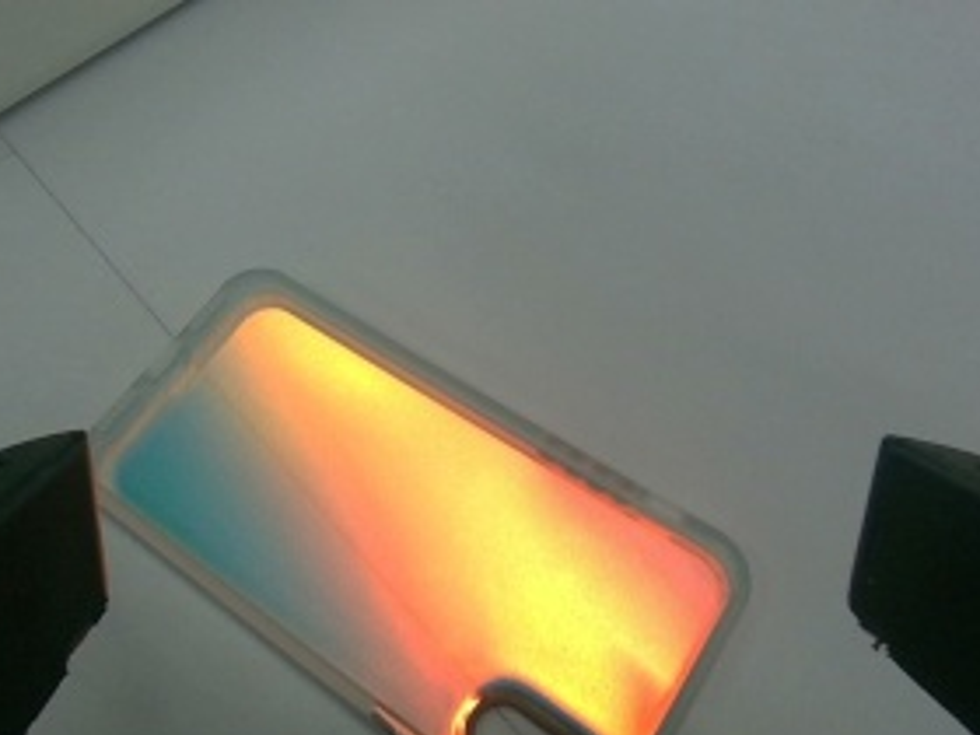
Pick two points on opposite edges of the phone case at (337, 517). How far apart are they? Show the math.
True size ≈ 15.3 cm
Opposite edges: (126, 393), (675, 717)
Size in pixels = √((675 - 126)² + (717 - 393)²) = 637 px
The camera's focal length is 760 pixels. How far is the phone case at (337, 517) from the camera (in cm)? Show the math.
Distance = focal length × true size / size in pixels = 760 × 15.3 / 637 = 18.3 cm
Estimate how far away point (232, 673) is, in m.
0.169
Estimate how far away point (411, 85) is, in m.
0.241
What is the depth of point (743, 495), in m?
0.177
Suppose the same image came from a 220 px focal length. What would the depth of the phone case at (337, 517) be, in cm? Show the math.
Distance = focal length × true size / size in pixels = 220 × 15.3 / 637 = 5.3 cm
